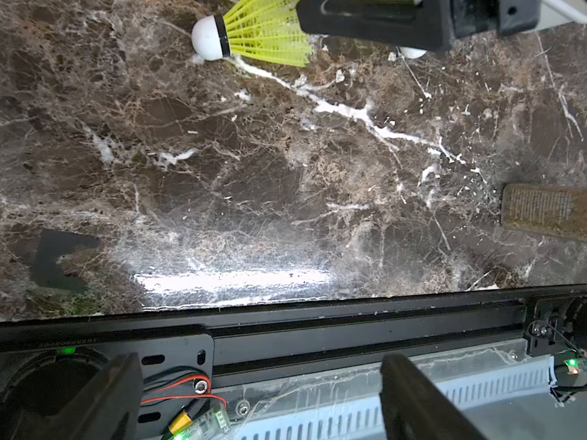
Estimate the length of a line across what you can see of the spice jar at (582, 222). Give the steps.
True size ≈ 4.8 cm
Endpoints: (581, 241), (585, 189)
Size in pixels = √((585 - 581)² + (241 - 189)²) = 52 px
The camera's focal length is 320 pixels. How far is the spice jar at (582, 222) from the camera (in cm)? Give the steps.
Depth = focal length × true size / size in pixels = 320 × 4.8 / 52 = 29.5 cm
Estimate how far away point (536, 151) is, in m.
0.397
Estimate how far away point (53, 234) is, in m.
0.212
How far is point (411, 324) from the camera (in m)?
0.336
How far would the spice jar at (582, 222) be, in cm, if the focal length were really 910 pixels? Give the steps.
Depth = focal length × true size / size in pixels = 910 × 4.8 / 52 = 84.0 cm
